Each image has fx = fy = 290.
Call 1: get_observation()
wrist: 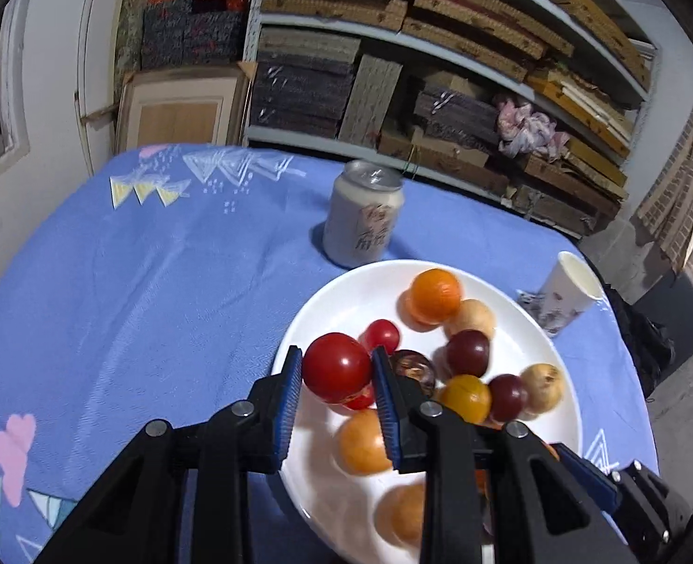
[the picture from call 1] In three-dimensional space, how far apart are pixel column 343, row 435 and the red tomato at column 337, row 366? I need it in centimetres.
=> Estimated: 6.2 centimeters.
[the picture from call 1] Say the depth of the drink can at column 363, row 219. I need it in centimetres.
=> Estimated at 23.9 centimeters.
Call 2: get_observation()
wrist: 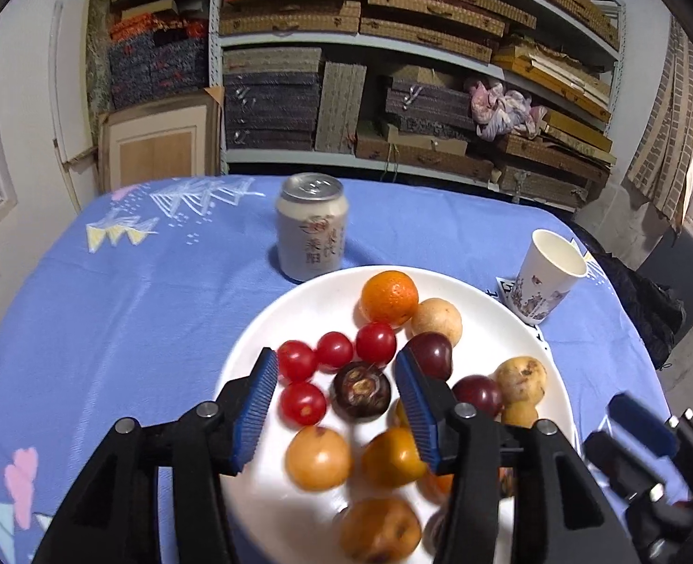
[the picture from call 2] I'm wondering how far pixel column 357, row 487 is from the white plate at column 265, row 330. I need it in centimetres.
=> Roughly 12.2 centimeters in a straight line.
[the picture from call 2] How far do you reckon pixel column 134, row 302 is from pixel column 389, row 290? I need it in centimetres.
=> approx 24.2 centimeters
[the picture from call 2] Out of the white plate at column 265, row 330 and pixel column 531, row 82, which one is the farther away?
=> I'd go with pixel column 531, row 82.
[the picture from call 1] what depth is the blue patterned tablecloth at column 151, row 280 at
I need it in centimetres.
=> The depth is 21.3 centimeters.
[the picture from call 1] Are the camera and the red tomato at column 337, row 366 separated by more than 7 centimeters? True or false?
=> true
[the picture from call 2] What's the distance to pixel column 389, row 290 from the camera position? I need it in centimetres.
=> Roughly 20.9 centimeters from the viewpoint.
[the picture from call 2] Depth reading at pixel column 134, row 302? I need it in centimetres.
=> About 22.9 centimeters.
